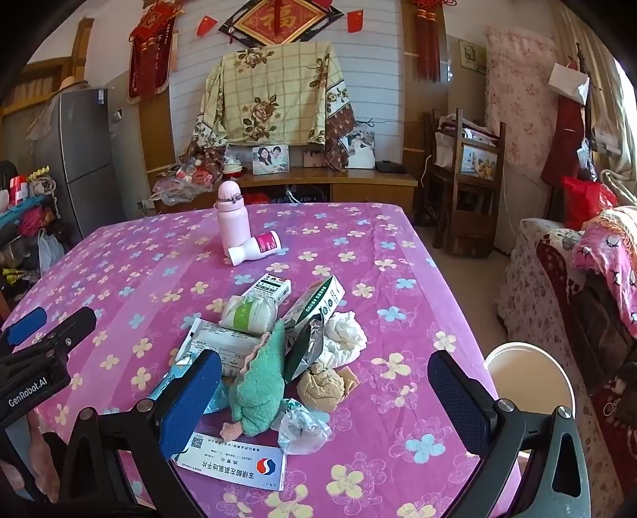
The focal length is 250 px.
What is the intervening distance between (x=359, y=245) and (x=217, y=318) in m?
0.356

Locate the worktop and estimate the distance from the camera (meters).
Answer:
[398, 247], 0.563 meters

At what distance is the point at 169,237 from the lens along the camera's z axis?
2.169ft

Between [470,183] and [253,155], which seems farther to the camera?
[253,155]

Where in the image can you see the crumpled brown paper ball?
[320, 387]

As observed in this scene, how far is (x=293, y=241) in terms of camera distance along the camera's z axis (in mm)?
591

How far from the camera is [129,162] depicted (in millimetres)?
1496

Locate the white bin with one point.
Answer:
[530, 375]

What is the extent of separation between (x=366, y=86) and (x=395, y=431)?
1.885 metres

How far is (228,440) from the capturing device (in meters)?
0.199

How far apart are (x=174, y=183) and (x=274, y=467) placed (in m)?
1.710

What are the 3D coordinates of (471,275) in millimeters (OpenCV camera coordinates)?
(867, -44, 1228)

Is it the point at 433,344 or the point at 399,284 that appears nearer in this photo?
the point at 433,344

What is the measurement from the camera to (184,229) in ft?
2.316

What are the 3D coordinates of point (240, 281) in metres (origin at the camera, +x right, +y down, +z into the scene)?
(-0.156, -0.003, 0.458)

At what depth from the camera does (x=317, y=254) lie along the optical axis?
535mm

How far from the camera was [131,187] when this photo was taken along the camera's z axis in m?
1.634

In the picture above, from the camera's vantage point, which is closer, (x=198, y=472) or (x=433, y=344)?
(x=198, y=472)

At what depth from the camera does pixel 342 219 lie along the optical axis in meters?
0.703

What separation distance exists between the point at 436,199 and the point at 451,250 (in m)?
0.433
